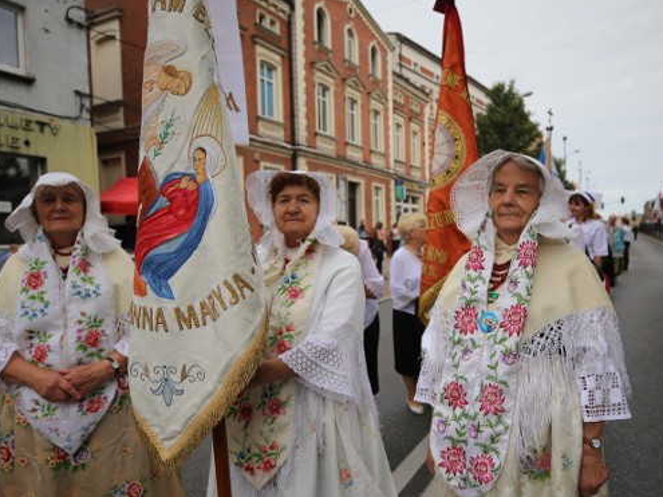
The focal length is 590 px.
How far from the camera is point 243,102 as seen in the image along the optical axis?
232 centimetres

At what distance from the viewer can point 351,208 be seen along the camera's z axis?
98.5 feet

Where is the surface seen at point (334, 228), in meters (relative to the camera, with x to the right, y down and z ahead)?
(0.02, -0.09, 2.70)

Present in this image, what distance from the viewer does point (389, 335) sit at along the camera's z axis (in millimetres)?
9931

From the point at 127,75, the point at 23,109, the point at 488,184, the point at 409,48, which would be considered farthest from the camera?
the point at 409,48

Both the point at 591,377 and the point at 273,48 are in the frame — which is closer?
the point at 591,377

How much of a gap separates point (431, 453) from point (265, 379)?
693 millimetres

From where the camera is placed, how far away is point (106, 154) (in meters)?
22.1

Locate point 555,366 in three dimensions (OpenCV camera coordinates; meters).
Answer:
(0.81, 0.42, 2.05)

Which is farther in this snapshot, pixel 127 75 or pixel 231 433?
pixel 127 75

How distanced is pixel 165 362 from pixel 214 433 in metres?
0.30

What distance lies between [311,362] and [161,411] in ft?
1.94

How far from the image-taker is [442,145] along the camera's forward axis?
403cm

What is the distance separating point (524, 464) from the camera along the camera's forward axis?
2.02 meters

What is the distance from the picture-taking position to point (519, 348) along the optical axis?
2.06 metres

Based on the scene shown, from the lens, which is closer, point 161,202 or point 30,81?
point 161,202

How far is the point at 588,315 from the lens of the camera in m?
2.01

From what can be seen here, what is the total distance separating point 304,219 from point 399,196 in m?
20.7

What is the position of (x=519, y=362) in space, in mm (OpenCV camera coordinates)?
(677, 410, 2062)

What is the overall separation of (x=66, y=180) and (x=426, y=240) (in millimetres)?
2228

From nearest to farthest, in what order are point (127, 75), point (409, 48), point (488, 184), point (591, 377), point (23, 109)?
point (591, 377) → point (488, 184) → point (23, 109) → point (127, 75) → point (409, 48)

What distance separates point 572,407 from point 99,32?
2299 centimetres

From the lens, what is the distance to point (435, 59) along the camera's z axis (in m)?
43.5
